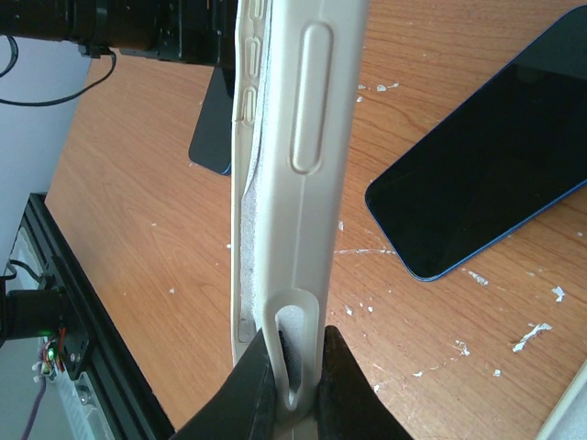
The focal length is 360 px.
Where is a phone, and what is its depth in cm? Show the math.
Pixel: (506, 156)
Endpoints: (465, 102), (553, 203)
Span in pixels = √((553 - 465)² + (203 - 102)²) = 134 px
Actual span ≈ 7.0 cm
Distance = focal length × actual span / span in pixels = 360 × 7.0 / 134 = 18.8 cm
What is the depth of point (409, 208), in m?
0.209
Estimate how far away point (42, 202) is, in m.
0.662
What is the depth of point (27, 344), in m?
0.584
